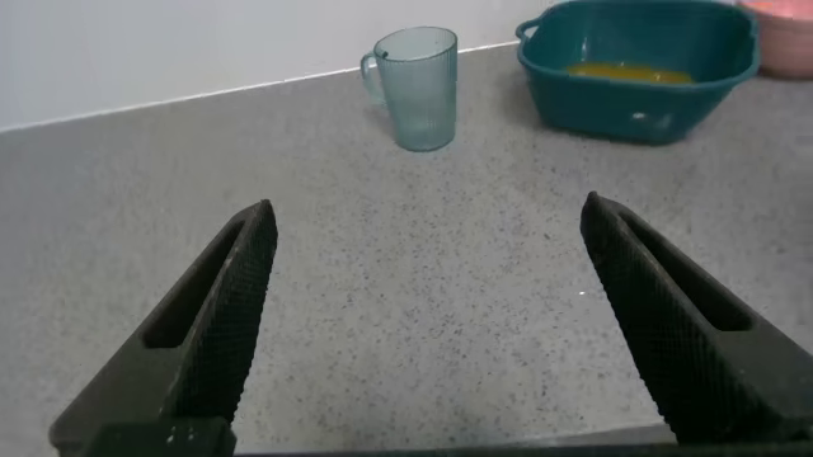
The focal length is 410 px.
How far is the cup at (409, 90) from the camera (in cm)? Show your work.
True size ≈ 12.8 cm
Edge pixels: (409, 28), (409, 150)
Size in pixels = 150 - 28 = 122 px
Depth = focal length · true size / size in pixels = 410 · 12.8 / 122 = 43.0 cm
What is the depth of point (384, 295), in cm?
32.8
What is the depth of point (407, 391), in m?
0.270
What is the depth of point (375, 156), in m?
0.466
